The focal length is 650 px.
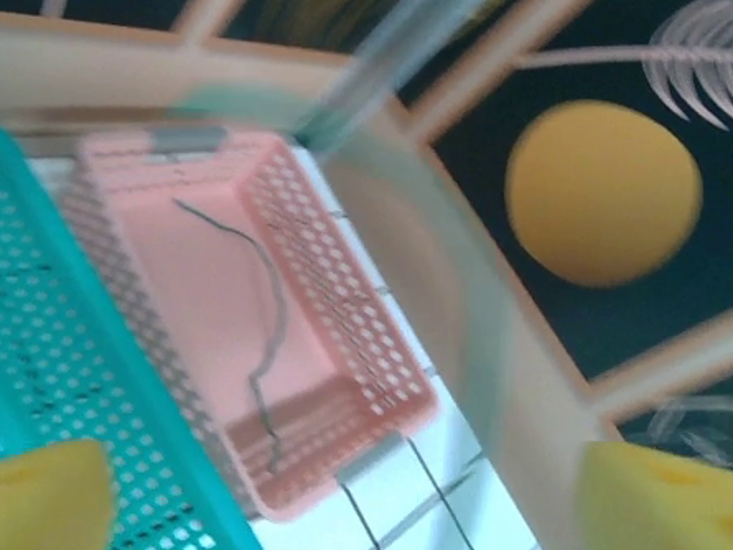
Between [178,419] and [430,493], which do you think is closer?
[178,419]

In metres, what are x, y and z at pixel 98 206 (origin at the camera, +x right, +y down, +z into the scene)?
(-0.184, -0.047, 0.436)

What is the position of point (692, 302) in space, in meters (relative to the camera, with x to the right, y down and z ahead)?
(0.296, 0.024, 0.608)

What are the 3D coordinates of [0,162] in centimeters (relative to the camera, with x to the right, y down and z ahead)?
(-21.4, -6.6, 36.6)

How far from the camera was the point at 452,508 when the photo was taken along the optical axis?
618 mm

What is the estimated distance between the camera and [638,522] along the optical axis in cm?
8.0

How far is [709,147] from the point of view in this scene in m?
0.574

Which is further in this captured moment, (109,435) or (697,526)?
(109,435)

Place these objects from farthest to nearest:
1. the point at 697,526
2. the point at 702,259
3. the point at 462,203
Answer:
the point at 462,203 → the point at 702,259 → the point at 697,526

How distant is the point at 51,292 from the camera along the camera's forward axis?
14.51 inches

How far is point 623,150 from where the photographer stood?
0.618 metres

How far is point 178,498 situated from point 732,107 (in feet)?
1.739

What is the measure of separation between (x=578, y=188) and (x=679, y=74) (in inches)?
5.29

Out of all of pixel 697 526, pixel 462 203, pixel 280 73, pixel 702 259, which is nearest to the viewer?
pixel 697 526

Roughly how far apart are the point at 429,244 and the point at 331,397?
245 millimetres

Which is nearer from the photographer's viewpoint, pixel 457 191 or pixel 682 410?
pixel 682 410

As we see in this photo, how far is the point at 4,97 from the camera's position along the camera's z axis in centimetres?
48.0

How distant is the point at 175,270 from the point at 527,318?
0.371 meters

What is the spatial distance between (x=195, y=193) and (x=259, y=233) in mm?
75

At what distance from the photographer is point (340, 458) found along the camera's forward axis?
498mm

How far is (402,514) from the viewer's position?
57.4 centimetres

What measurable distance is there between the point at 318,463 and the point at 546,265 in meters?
0.317

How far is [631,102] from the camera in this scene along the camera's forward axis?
604 mm
